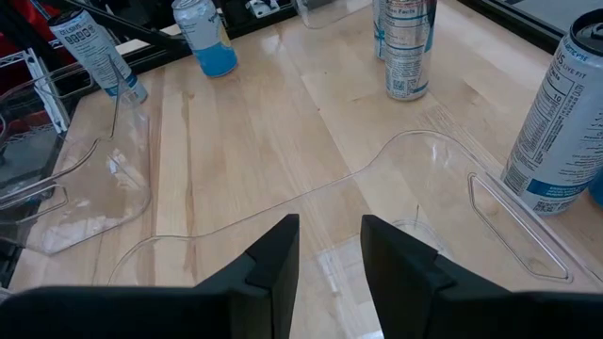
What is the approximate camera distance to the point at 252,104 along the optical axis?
0.463m

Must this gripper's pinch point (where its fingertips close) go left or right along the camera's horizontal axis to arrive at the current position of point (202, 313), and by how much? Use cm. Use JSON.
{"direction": "left", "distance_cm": 2.2}

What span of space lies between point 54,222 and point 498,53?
59.0 cm

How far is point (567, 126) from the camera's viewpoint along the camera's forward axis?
19.4cm

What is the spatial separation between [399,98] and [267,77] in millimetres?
222

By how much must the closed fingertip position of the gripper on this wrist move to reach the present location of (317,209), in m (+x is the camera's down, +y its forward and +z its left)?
(0.023, 0.214, -0.004)

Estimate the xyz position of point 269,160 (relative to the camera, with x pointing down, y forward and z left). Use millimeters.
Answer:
(-13, 383, 43)

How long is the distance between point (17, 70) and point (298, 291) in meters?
1.795

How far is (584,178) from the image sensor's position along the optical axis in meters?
0.223

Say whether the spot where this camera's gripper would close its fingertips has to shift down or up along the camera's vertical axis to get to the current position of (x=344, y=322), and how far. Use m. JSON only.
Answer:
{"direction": "down", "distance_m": 0.107}

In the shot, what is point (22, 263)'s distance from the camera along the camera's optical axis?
36.9 cm

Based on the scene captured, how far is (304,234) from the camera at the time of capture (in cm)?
30.9

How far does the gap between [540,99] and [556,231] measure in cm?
12.6

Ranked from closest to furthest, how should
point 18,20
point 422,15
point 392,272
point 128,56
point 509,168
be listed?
point 392,272 → point 509,168 → point 422,15 → point 18,20 → point 128,56

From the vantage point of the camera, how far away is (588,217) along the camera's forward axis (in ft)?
0.851

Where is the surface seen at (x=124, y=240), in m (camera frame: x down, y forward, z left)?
(0.082, 0.355, 0.211)

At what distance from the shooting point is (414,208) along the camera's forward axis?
300 mm

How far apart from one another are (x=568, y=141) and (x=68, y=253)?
1.643 feet

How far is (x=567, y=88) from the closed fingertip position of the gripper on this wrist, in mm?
179

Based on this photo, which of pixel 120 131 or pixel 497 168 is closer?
pixel 497 168

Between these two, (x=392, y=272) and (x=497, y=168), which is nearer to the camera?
(x=392, y=272)

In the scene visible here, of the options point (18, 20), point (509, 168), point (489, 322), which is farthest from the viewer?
point (18, 20)

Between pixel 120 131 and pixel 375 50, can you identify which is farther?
pixel 375 50

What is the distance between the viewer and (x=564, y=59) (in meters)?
0.178

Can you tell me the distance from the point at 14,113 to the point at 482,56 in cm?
70.5

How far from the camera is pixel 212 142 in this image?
0.429 meters

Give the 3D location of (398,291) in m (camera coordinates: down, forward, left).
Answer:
(0.029, 0.074, -0.023)
